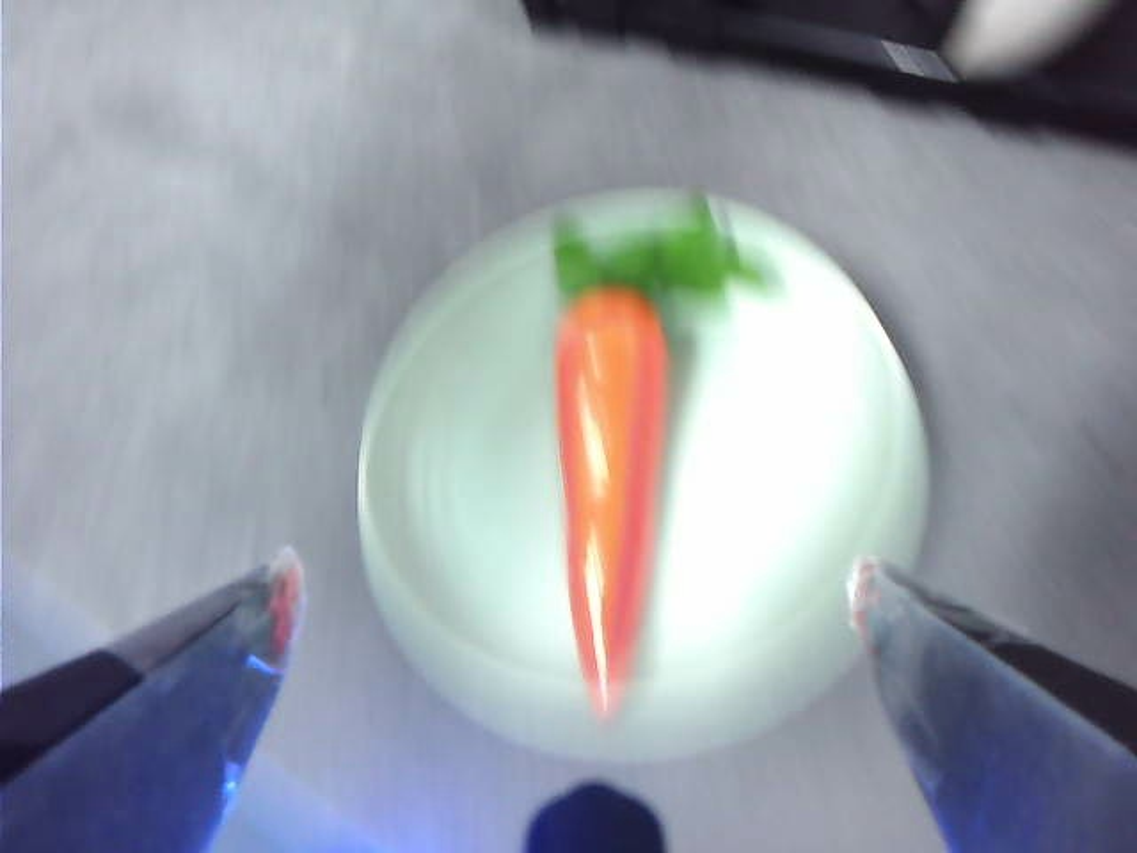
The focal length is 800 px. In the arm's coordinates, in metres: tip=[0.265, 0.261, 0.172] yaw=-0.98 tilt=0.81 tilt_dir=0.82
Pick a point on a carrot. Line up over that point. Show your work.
Carrot: at (610, 446)
Spot straight below the gripper: (686, 680)
Gap right in the image ≈ -0.019 m
Gap up in the image ≈ 0.074 m
Image right, in the arm's axes = (cos(yaw), sin(yaw)) = (cos(-0.98), sin(-0.98)) = (0.557, -0.830)
Image up, in the arm's axes = (-sin(yaw), cos(yaw)) = (0.830, 0.557)
Move = gap right × image right + gap up × image up = -0.019 × (0.557, -0.830) + 0.074 × (0.830, 0.557) = (0.051, 0.057) m
Target = tip + move = (0.265, 0.261) + (0.051, 0.057) = (0.316, 0.318) m
Length of the move = √(0.051² + 0.057²) = 0.076 m
Lined up before the move (within 0.02 m)? 0.076 ≥ 0.02, so no
